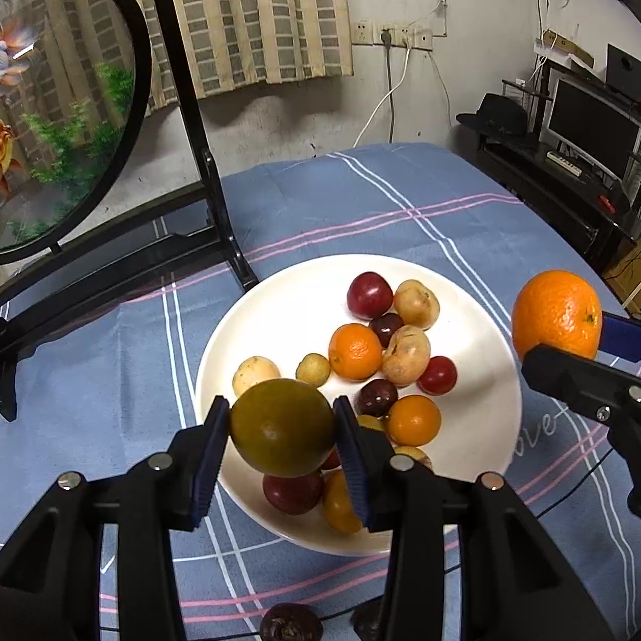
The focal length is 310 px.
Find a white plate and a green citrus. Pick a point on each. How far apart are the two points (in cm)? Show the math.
White plate: at (280, 305), depth ≈ 28.5 cm
Green citrus: at (282, 427), depth ≈ 9.9 cm
Gap across the image ≈ 5.1 cm
Depth gap = 28.5 - 9.9 = 18.6 cm
Total distance = sqrt(gap across the image^2 + depth gap^2) = sqrt(5.1^2 + 18.6^2) = 19.3 cm
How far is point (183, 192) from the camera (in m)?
0.276
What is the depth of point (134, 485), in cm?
6.5
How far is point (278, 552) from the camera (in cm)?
17.7
